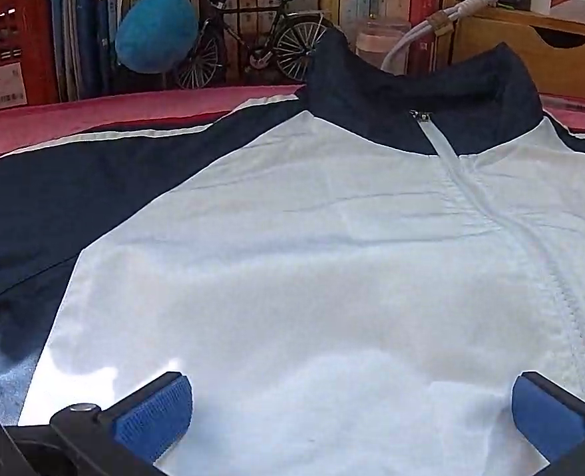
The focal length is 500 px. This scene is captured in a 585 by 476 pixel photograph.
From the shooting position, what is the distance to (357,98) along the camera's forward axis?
320 mm

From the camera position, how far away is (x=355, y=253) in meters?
0.20

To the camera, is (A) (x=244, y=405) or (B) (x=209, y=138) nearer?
(A) (x=244, y=405)

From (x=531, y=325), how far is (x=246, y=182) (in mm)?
170

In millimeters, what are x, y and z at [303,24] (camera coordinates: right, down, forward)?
(6, -197, 432)

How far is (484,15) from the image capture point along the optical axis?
40.6 centimetres

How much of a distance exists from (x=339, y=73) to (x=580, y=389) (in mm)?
257

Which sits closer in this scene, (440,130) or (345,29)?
(440,130)

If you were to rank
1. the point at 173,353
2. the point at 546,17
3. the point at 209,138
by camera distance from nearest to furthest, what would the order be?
the point at 173,353
the point at 209,138
the point at 546,17

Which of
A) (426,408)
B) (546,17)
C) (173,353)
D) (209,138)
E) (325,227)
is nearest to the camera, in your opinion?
(426,408)

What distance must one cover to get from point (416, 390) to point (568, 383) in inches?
2.13

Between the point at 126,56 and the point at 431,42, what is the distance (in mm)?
271

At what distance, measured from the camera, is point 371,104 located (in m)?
0.34

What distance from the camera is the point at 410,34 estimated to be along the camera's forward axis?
15.94 inches

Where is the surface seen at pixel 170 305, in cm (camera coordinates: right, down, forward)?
(-4.6, 2.5, 18.3)

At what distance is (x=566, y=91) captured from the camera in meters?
0.44

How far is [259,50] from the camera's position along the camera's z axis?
1.448ft

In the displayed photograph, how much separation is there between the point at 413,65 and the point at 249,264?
0.32m

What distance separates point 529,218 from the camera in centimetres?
22.9

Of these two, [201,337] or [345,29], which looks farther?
[345,29]

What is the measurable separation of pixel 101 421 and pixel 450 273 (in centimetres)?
13.7

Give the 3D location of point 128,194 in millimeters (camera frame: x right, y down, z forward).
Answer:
(-91, -24, 267)

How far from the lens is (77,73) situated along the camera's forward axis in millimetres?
416
